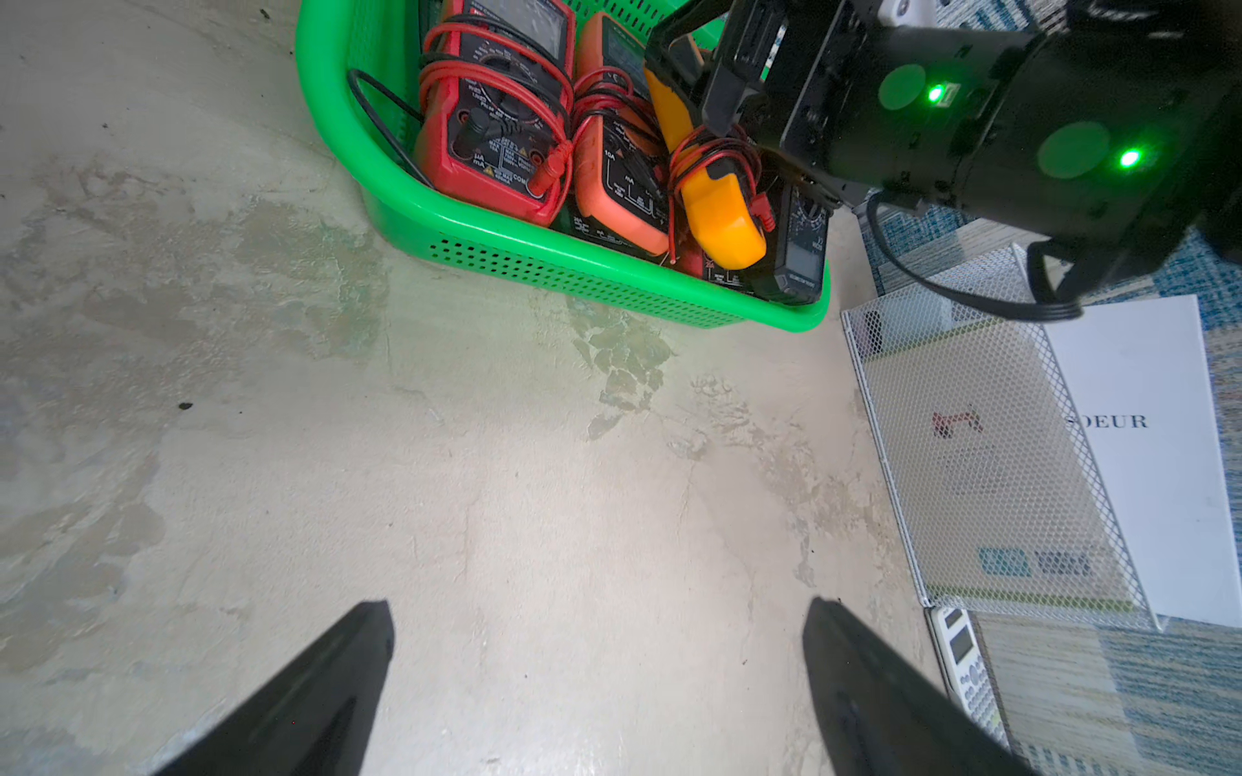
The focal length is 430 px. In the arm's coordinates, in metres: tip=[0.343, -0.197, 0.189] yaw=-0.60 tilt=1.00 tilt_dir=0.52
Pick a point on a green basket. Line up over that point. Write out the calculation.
Green basket: pixel (351, 33)
Spot straight below the gripper: (418, 591)
Gap right in the image ≈ -0.081 m
Gap up in the image ≈ 0.214 m
Image right, in the arm's axes = (cos(yaw), sin(yaw)) = (cos(-0.60), sin(-0.60)) = (0.825, -0.565)
Image up, in the arm's axes = (-sin(yaw), cos(yaw)) = (0.565, 0.825)
Move = gap right × image right + gap up × image up = -0.081 × (0.825, -0.565) + 0.214 × (0.565, 0.825) = (0.054, 0.222) m
Goal = tip + move = (0.343, -0.197) + (0.054, 0.222) = (0.397, 0.025) m
Length of the move = √(0.054² + 0.222²) = 0.228 m
Lined up before the move (within 0.02 m)? 0.228 ≥ 0.02, so no
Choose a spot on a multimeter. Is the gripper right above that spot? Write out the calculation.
Multimeter: pixel (498, 46)
Spot straight below the gripper: (418, 591)
Gap right in the image ≈ -0.018 m (as if seen from straight overhead; perspective puts the point's pixel right of the landing spot)
Gap up in the image ≈ 0.257 m
Image right, in the arm's axes = (cos(yaw), sin(yaw)) = (cos(-0.60), sin(-0.60)) = (0.825, -0.565)
Image up, in the arm's axes = (-sin(yaw), cos(yaw)) = (0.565, 0.825)
Move = gap right × image right + gap up × image up = -0.018 × (0.825, -0.565) + 0.257 × (0.565, 0.825) = (0.130, 0.222) m
Goal = tip + move = (0.343, -0.197) + (0.130, 0.222) = (0.473, 0.025) m
Length of the move = √(0.130² + 0.222²) = 0.257 m
Lined up (within 0.02 m)? 0.257 ≥ 0.02, so no
